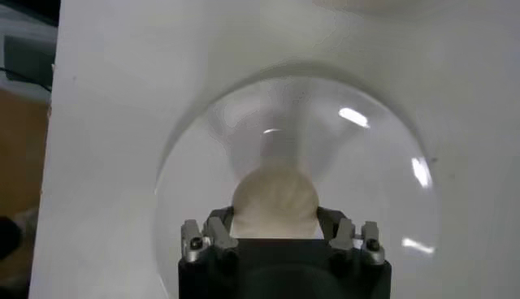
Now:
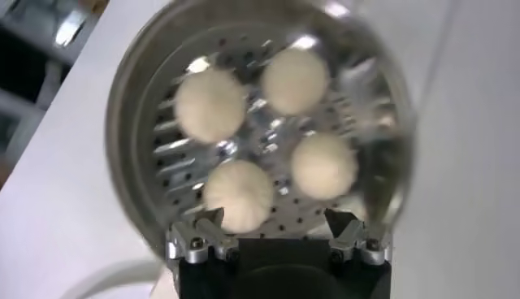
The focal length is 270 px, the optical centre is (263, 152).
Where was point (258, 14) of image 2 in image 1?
out of view
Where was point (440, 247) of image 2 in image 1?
out of view
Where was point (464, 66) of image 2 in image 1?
out of view
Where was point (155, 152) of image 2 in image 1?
out of view
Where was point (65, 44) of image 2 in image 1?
out of view
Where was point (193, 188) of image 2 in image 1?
out of view
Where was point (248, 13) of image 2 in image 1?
out of view
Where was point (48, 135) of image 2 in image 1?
out of view
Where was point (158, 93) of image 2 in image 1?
out of view
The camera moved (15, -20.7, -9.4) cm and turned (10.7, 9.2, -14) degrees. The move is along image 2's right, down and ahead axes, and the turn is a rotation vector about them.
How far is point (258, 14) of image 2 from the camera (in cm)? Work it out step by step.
Match in image 1: out of view, so can't triangulate
Depth by eye ~ 31.0 cm
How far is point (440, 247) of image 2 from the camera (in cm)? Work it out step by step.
Match in image 1: out of view, so can't triangulate
Depth by eye ~ 53.9 cm
